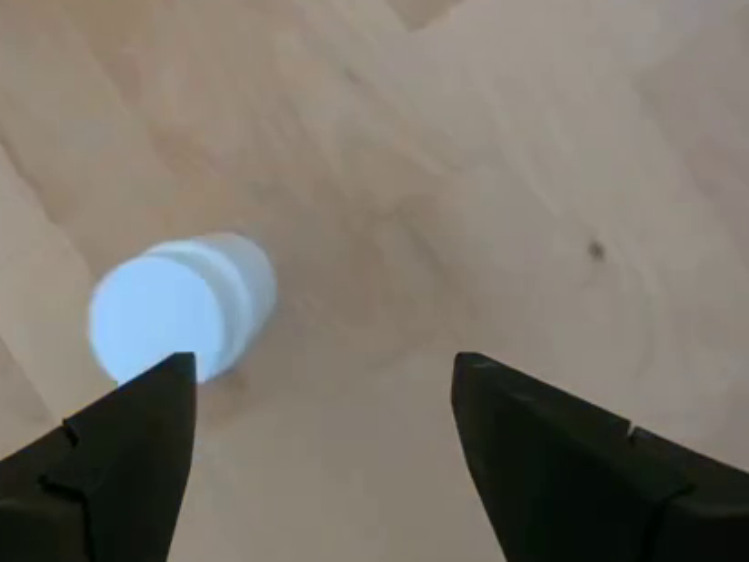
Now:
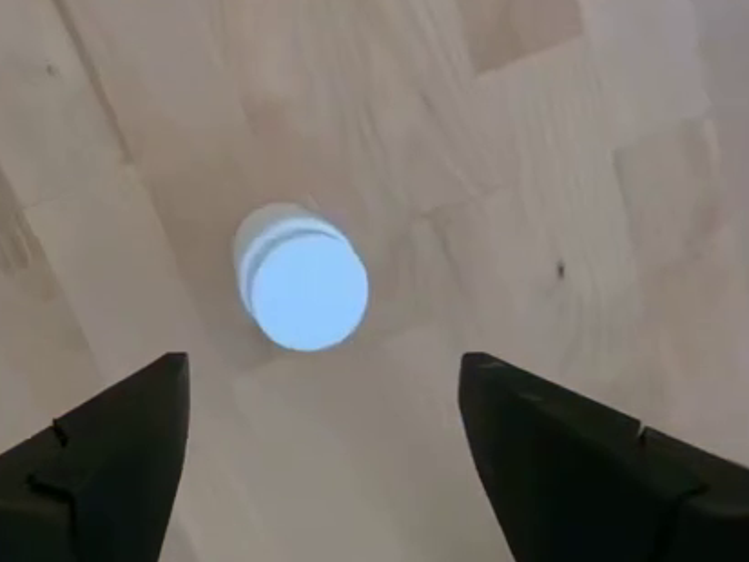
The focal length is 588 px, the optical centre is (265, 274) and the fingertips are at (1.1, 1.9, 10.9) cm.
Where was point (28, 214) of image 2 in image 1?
out of view
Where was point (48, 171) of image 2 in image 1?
out of view
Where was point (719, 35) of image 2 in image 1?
out of view
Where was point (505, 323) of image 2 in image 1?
[534, 332]
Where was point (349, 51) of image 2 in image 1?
[250, 51]
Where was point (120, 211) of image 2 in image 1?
[55, 273]
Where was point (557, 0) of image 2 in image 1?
out of view
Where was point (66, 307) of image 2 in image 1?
[23, 379]
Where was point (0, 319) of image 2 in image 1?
out of view
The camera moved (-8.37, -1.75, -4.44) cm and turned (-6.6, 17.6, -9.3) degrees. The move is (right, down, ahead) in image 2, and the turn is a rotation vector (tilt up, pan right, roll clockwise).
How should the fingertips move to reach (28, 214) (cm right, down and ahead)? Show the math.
In image 1: out of view, so can't triangulate
Depth by eye ~ 22.8 cm
Right of the camera = (x - centre x) * depth / focal length = (28 - 265) * 22.8 / 588 = -9.2 cm
Down from the camera = (y - centre y) * depth / focal length = (214 - 274) * 22.8 / 588 = -2.3 cm
From the fingertips = (right, down, depth) - fingertips = (-9.2, -2.3, 22.8) - (1.1, 1.9, 10.9) = (-10.3, -4.2, 11.9) cm
Is that point where the fingertips would close? no
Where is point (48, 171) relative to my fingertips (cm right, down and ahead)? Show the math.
In image 1: out of view, so can't triangulate
Depth by eye ~ 22.6 cm
Right of the camera = (x - centre x) * depth / focal length = (48 - 265) * 22.6 / 588 = -8.3 cm
Down from the camera = (y - centre y) * depth / focal length = (171 - 274) * 22.6 / 588 = -4.0 cm
From the fingertips = (right, down, depth) - fingertips = (-8.3, -4.0, 22.6) - (1.1, 1.9, 10.9) = (-9.4, -5.9, 11.7) cm
Is that point where the fingertips would close? no
